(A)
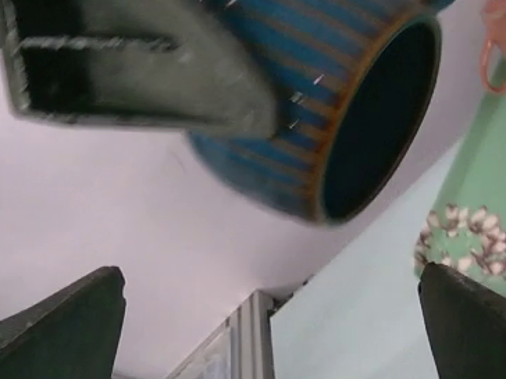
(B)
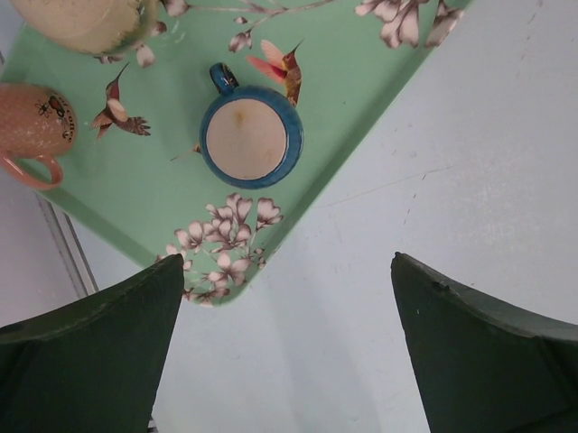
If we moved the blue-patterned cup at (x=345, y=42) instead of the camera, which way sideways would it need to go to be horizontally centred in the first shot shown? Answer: left
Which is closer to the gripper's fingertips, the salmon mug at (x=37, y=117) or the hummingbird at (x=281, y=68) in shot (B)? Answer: hummingbird
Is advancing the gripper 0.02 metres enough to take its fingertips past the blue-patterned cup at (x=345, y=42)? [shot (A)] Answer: no
